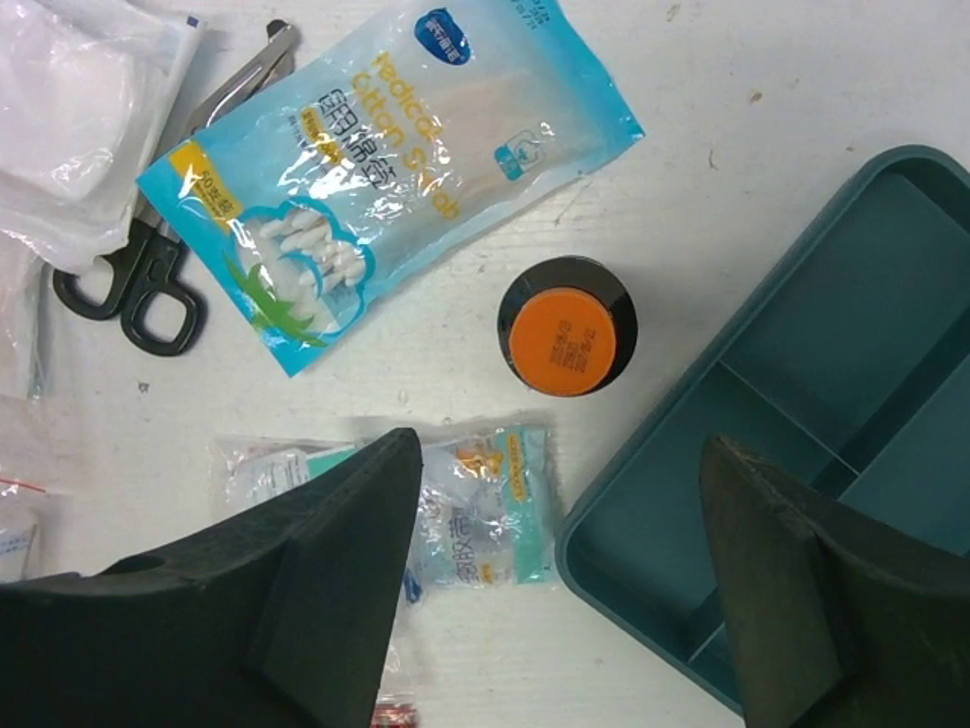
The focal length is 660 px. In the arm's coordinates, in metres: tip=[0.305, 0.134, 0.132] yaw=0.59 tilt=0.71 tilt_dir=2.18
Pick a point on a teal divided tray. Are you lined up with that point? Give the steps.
Teal divided tray: pixel (905, 304)
Spot straight below the gripper: (569, 357)
Error right in the picture ≈ 0.137 m
Error up in the picture ≈ 0.023 m
Picture right, in the arm's axes = (cos(yaw), sin(yaw)) = (cos(0.59), sin(0.59)) = (0.831, 0.556)
Picture up, in the arm's axes = (-sin(yaw), cos(yaw)) = (-0.556, 0.831)
Move = error right × picture right + error up × picture up = 0.137 × (0.831, 0.556) + 0.023 × (-0.556, 0.831) = (0.101, 0.095) m
Goal = tip + move = (0.305, 0.134) + (0.101, 0.095) = (0.406, 0.229) m
Distance to move = √(0.101² + 0.095²) = 0.139 m
Lined up (within 0.02 m)? 0.139 ≥ 0.02, so no
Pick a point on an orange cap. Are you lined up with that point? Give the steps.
Orange cap: pixel (567, 326)
Spot straight below the gripper: (569, 357)
Error right in the picture ≈ 0.001 m
Error up in the picture ≈ 0.023 m
Picture right, in the arm's axes = (cos(yaw), sin(yaw)) = (cos(0.59), sin(0.59)) = (0.831, 0.556)
Picture up, in the arm's axes = (-sin(yaw), cos(yaw)) = (-0.556, 0.831)
Move = error right × picture right + error up × picture up = 0.001 × (0.831, 0.556) + 0.023 × (-0.556, 0.831) = (-0.012, 0.020) m
Goal = tip + move = (0.305, 0.134) + (-0.012, 0.020) = (0.293, 0.154) m
Distance to move = √((-0.012)² + 0.020²) = 0.023 m
Lined up (within 0.02 m)? 0.023 ≥ 0.02, so no
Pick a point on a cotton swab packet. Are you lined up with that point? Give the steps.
Cotton swab packet: pixel (373, 160)
Spot straight below the gripper: (569, 357)
Error right in the picture ≈ -0.071 m
Error up in the picture ≈ 0.077 m
Picture right, in the arm's axes = (cos(yaw), sin(yaw)) = (cos(0.59), sin(0.59)) = (0.831, 0.556)
Picture up, in the arm's axes = (-sin(yaw), cos(yaw)) = (-0.556, 0.831)
Move = error right × picture right + error up × picture up = -0.071 × (0.831, 0.556) + 0.077 × (-0.556, 0.831) = (-0.102, 0.025) m
Goal = tip + move = (0.305, 0.134) + (-0.102, 0.025) = (0.203, 0.159) m
Distance to move = √((-0.102)² + 0.025²) = 0.105 m
Lined up (within 0.02 m)? 0.105 ≥ 0.02, so no
